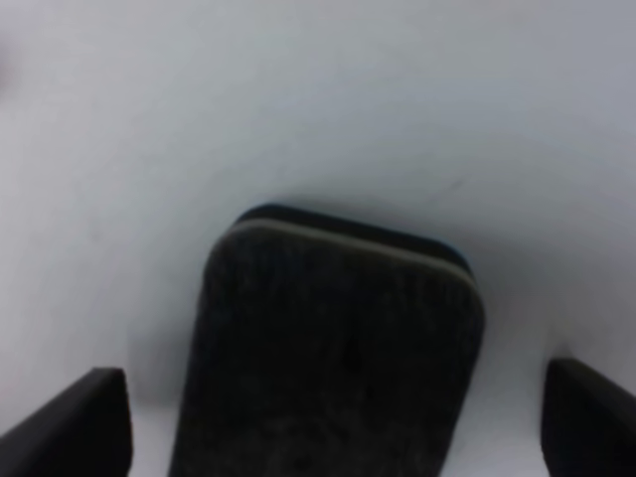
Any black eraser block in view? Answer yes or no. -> yes
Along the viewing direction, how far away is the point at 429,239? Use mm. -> 123 mm
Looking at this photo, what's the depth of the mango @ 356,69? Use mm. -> mango not found
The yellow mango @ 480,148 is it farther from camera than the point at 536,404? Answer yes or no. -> yellow mango not found
